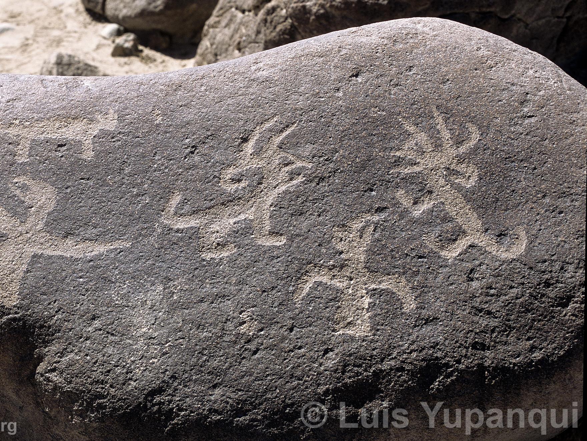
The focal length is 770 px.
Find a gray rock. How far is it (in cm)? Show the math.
Location: (68, 66)
Edges: (42, 64), (105, 74)
Size in pixels = √((105 - 42)² + (74 - 64)²) = 64 px
True size ≈ 17.0 cm
Distance = focal length × true size / size in pixels = 770 × 17.0 / 64 = 204.5 cm
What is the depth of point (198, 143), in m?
1.157
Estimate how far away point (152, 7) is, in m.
2.352
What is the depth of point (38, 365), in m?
1.092
